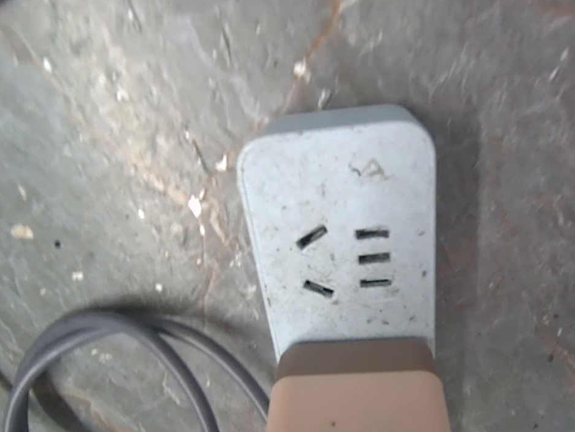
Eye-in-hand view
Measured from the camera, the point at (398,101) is 109 mm away.
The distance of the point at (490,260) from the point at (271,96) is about 81 mm.
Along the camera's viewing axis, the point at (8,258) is 145 mm out.
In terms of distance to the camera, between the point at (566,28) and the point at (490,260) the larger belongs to the point at (490,260).
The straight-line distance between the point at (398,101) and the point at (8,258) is 129 mm.
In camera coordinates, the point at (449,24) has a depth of 101 mm.
